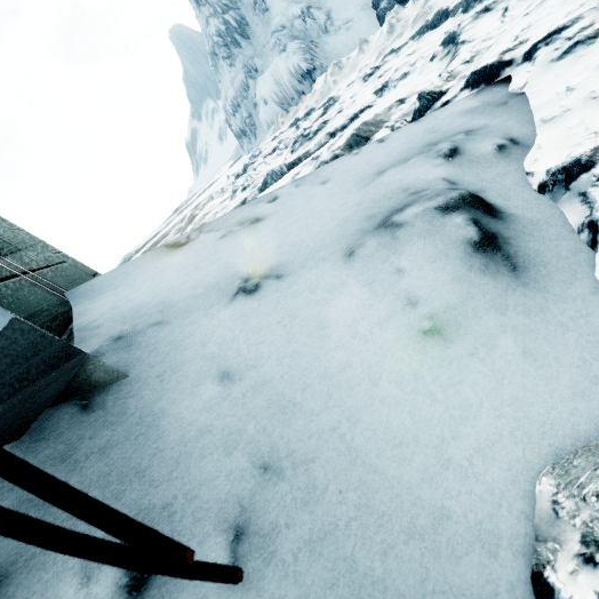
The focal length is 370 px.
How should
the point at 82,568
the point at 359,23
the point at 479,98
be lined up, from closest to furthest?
the point at 82,568 → the point at 479,98 → the point at 359,23

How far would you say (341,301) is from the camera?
4.52ft

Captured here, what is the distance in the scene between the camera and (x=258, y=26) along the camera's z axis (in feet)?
62.7

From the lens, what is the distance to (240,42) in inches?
777

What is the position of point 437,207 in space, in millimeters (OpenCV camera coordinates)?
(545, -367, 1434)

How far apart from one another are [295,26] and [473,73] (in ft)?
60.0

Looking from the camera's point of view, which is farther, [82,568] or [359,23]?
[359,23]

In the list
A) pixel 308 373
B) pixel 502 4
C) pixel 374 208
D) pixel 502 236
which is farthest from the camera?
pixel 502 4

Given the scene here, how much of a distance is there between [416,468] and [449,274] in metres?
0.66

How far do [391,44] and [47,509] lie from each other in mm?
11697

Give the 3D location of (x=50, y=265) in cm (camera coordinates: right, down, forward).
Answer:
(-207, -29, 302)

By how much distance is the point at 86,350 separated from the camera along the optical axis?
59.5 inches

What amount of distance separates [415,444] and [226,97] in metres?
25.1

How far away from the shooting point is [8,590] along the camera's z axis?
33.4 inches

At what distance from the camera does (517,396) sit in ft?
3.32

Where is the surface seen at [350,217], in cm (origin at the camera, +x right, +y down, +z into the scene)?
(25, -41, 181)

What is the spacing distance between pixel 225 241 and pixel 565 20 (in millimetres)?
2759

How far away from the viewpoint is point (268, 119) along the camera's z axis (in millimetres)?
17936

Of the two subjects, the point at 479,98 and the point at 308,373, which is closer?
the point at 308,373

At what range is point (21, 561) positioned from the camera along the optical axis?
0.89m

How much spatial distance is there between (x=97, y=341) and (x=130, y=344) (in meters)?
0.19

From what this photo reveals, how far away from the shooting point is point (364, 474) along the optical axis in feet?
3.14
